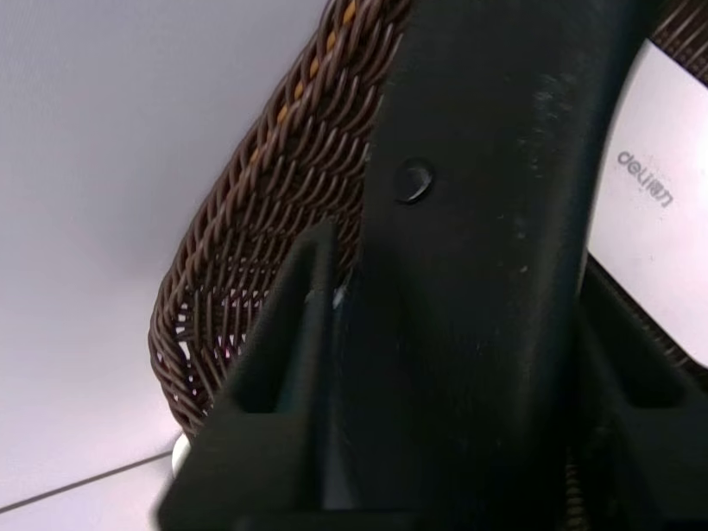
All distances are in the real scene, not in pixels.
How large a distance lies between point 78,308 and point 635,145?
235 millimetres

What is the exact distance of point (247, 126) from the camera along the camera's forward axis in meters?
0.212

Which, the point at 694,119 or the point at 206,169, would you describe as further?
the point at 206,169

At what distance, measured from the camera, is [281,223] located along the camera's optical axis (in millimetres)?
238

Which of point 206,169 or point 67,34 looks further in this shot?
point 206,169

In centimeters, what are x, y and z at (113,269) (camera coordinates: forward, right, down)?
(24.4, -10.2, 0.2)

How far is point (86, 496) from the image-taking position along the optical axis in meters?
0.422

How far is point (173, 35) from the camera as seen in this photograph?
0.167 metres

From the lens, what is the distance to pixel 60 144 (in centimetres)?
18.0

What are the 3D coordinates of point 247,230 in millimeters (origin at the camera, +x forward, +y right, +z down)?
(235, -44, -15)

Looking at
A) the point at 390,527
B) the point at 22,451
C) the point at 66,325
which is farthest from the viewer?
the point at 22,451

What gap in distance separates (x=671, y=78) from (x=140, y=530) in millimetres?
447

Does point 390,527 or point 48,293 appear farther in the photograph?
point 48,293

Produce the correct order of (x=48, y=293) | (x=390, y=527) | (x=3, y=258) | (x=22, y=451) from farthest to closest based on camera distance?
(x=22, y=451)
(x=48, y=293)
(x=3, y=258)
(x=390, y=527)

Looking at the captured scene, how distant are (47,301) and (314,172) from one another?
0.126 m

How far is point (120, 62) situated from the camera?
0.166 meters

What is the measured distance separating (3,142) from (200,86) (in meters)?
0.060

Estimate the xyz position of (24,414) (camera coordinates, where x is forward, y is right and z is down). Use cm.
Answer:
(30.7, -17.4, 7.9)

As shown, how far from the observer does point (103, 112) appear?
17.8 centimetres

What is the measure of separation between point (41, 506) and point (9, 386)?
0.569ft

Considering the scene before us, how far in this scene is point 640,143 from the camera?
6.83 inches

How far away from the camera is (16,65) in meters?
0.153

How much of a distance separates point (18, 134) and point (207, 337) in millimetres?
122
